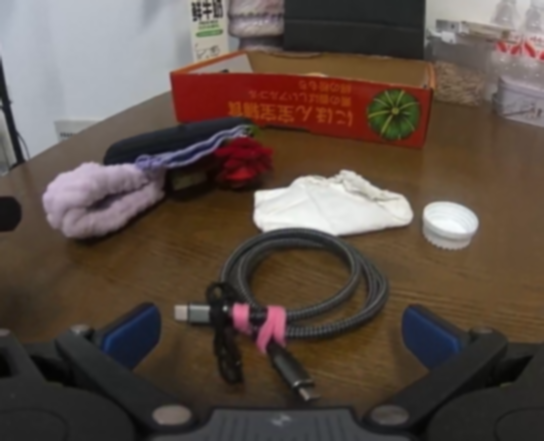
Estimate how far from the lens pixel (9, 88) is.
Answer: ~49.1 inches
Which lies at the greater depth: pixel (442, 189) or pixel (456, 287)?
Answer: pixel (442, 189)
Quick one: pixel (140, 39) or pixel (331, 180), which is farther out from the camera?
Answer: pixel (140, 39)
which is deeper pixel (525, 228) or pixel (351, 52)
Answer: pixel (351, 52)
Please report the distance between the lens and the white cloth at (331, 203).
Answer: ~10.5 inches
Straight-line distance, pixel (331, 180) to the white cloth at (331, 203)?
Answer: ~1.6 inches
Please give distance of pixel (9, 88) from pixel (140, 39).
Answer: ~34.2 inches
